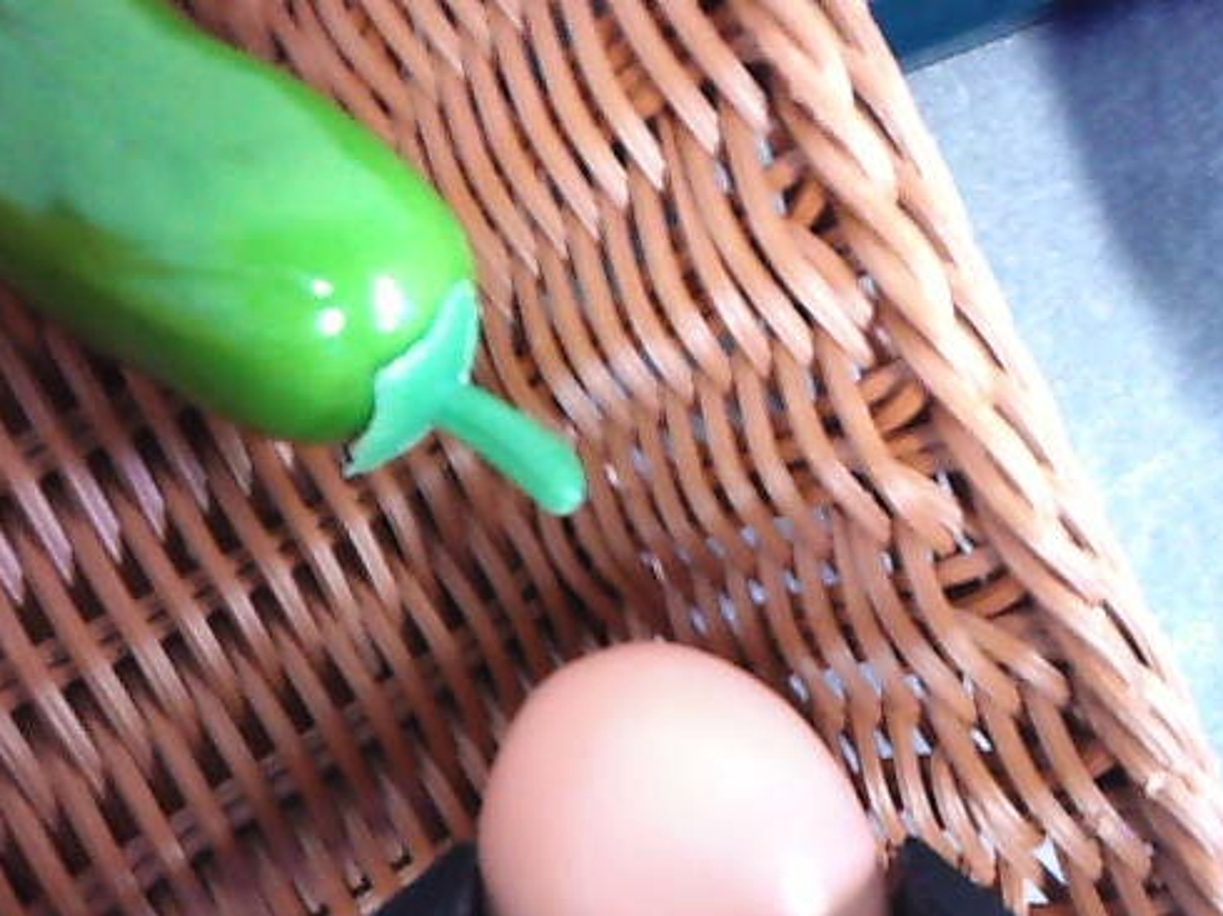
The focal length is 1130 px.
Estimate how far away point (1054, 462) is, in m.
0.112
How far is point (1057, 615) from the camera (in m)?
0.113
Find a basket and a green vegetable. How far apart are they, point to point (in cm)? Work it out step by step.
Basket: at (974, 577), depth ≈ 11.8 cm
Green vegetable: at (163, 215), depth ≈ 10.0 cm
Difference across the image ≈ 8.2 cm
Depth difference = 11.8 - 10.0 = 1.8 cm
Straight-line distance = sqrt(difference across the image^2 + depth difference^2) = sqrt(8.2^2 + 1.8^2) = 8.4 cm
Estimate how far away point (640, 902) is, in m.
0.111
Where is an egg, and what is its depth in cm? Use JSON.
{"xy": [685, 909], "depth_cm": 11.0}
